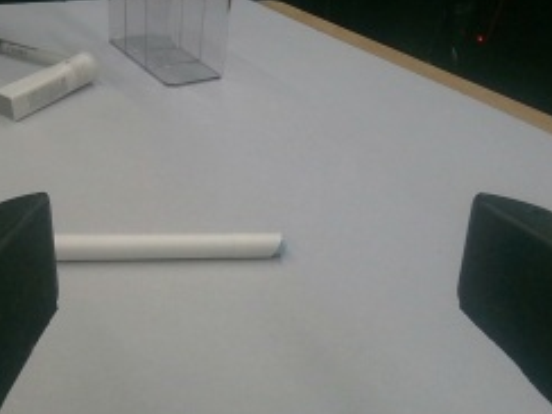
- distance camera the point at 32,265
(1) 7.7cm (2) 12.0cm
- 1
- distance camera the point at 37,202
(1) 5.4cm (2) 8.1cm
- 2
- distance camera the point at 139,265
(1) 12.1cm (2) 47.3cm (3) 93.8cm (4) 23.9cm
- 4
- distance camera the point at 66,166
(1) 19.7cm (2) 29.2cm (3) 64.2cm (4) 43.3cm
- 2
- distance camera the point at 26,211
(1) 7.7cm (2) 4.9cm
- 1
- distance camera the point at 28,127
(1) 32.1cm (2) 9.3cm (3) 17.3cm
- 1
